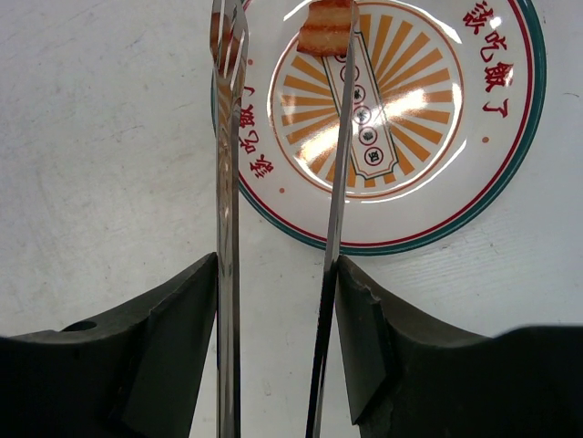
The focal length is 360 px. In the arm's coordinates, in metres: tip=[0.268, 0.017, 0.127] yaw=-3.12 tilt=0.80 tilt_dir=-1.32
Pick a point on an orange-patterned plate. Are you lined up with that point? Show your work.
Orange-patterned plate: at (496, 173)
Spot straight below the gripper: (313, 234)
Error right in the picture ≈ 0.110 m
Error up in the picture ≈ 0.041 m
Picture right, in the arm's axes = (cos(yaw), sin(yaw)) = (cos(-3.12), sin(-3.12)) = (-1.000, -0.022)
Picture up, in the arm's axes = (-sin(yaw), cos(yaw)) = (0.022, -1.000)
Move = error right × picture right + error up × picture up = 0.110 × (-1.000, -0.022) + 0.041 × (0.022, -1.000) = (-0.109, -0.043) m
Goal = tip + move = (0.268, 0.017) + (-0.109, -0.043) = (0.159, -0.026) m
Distance to move = √((-0.109)² + (-0.043)²) = 0.117 m
Lined up (within 0.02 m)? 0.117 ≥ 0.02, so no
